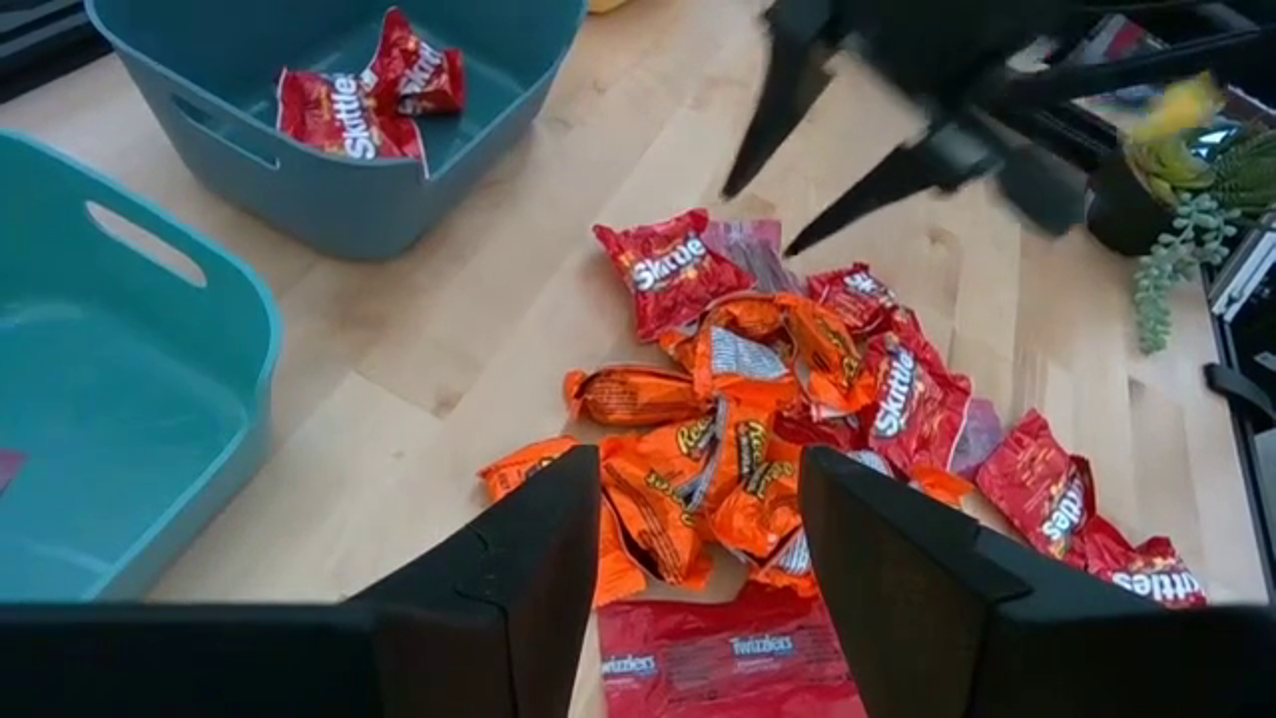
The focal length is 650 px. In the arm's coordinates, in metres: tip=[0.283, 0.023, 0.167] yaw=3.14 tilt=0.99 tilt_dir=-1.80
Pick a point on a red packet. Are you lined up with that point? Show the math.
Red packet: at (738, 659)
Spot straight below the gripper: (522, 663)
Error right in the image ≈ 0.085 m
Error up in the image ≈ 0.005 m
Image right, in the arm's axes = (cos(yaw), sin(yaw)) = (cos(3.14), sin(3.14)) = (-1.000, 0.002)
Image up, in the arm's axes = (-sin(yaw), cos(yaw)) = (-0.002, -1.000)
Move = error right × image right + error up × image up = 0.085 × (-1.000, 0.002) + 0.005 × (-0.002, -1.000) = (-0.085, -0.005) m
Goal = tip + move = (0.283, 0.023) + (-0.085, -0.005) = (0.198, 0.018) m
Distance to move = √((-0.085)² + (-0.005)²) = 0.085 m
Lined up (within 0.02 m)? 0.085 ≥ 0.02, so no
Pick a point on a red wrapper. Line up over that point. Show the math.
Red wrapper: at (680, 276)
Spot straight below the gripper: (522, 663)
Error right in the image ≈ 0.063 m
Error up in the image ≈ 0.198 m
Image right, in the arm's axes = (cos(yaw), sin(yaw)) = (cos(3.14), sin(3.14)) = (-1.000, 0.002)
Image up, in the arm's axes = (-sin(yaw), cos(yaw)) = (-0.002, -1.000)
Move = error right × image right + error up × image up = 0.063 × (-1.000, 0.002) + 0.198 × (-0.002, -1.000) = (-0.063, -0.198) m
Goal = tip + move = (0.283, 0.023) + (-0.063, -0.198) = (0.220, -0.175) m
Distance to move = √((-0.063)² + (-0.198)²) = 0.208 m
Lined up already (within 0.02 m)? 0.208 ≥ 0.02, so no
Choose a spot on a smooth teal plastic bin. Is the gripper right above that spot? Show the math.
Smooth teal plastic bin: at (140, 346)
Spot straight below the gripper: (522, 663)
Error right in the image ≈ -0.166 m
Error up in the image ≈ 0.107 m
Image right, in the arm's axes = (cos(yaw), sin(yaw)) = (cos(3.14), sin(3.14)) = (-1.000, 0.002)
Image up, in the arm's axes = (-sin(yaw), cos(yaw)) = (-0.002, -1.000)
Move = error right × image right + error up × image up = -0.166 × (-1.000, 0.002) + 0.107 × (-0.002, -1.000) = (0.166, -0.107) m
Goal = tip + move = (0.283, 0.023) + (0.166, -0.107) = (0.449, -0.084) m
Distance to move = √(0.166² + (-0.107)²) = 0.197 m
Lined up (within 0.02 m)? 0.197 ≥ 0.02, so no
